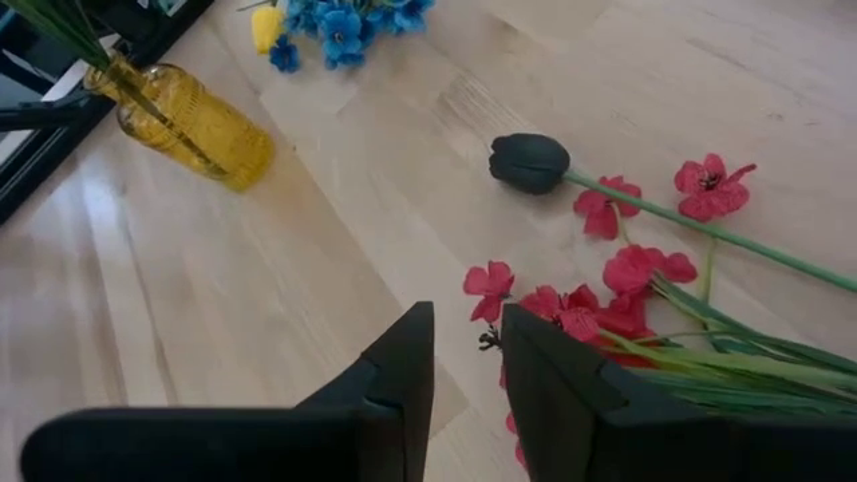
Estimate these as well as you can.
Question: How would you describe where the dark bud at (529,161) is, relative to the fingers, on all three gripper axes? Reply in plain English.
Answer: It needs 1.8 inches right, 0.5 inches up and 5.8 inches forward.

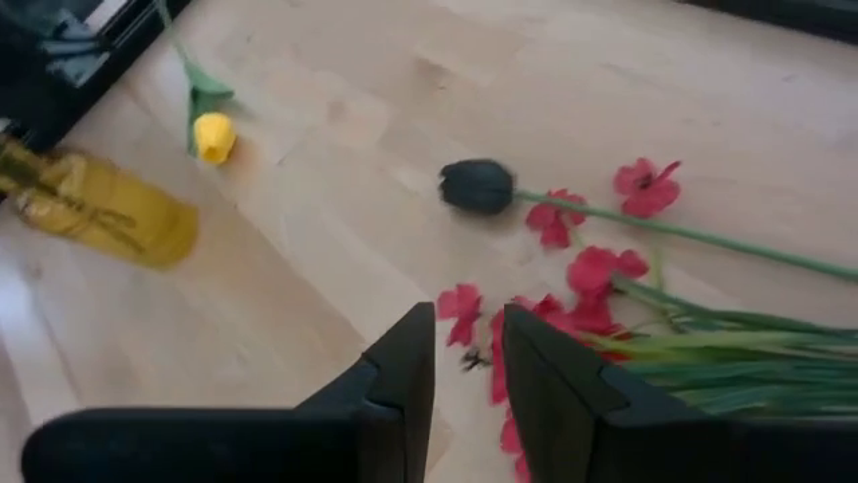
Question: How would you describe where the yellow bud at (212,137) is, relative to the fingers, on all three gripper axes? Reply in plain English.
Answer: It needs 7.6 inches left, 0.5 inches up and 10.7 inches forward.

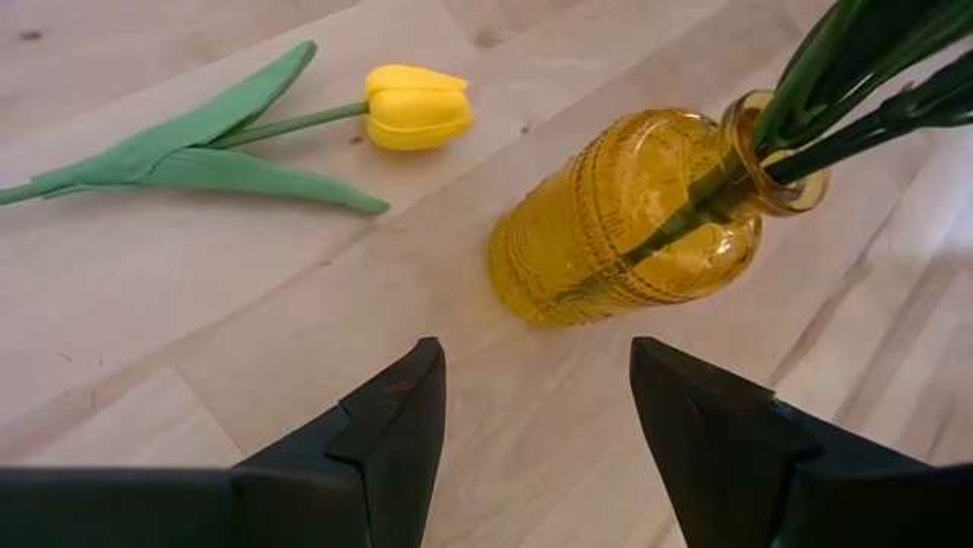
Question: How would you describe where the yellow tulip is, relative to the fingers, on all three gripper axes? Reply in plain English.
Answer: It needs 1.6 inches left, 2.1 inches up and 4.4 inches forward.

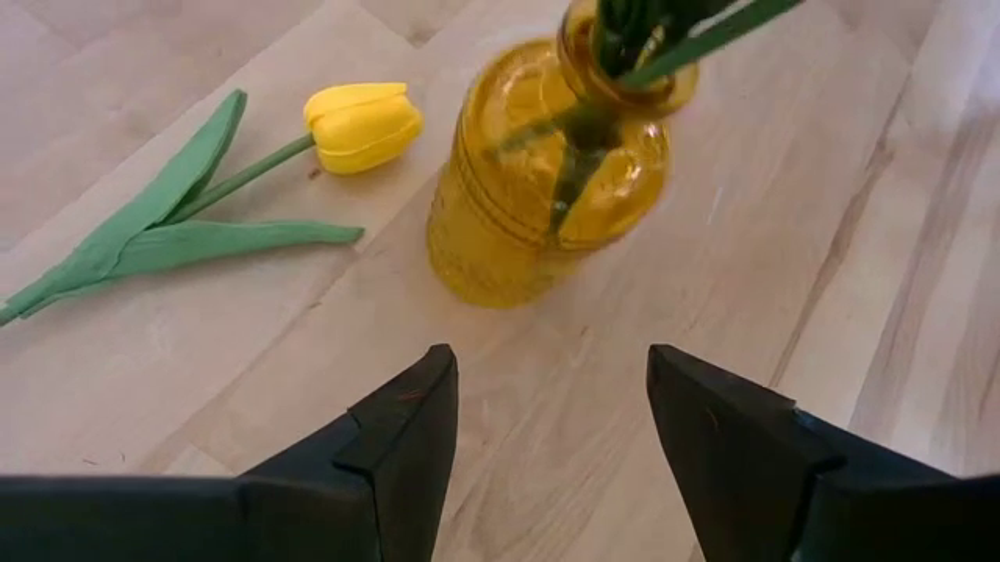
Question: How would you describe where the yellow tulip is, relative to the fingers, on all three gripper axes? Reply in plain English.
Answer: It needs 2.6 inches left, 1.8 inches up and 4.3 inches forward.

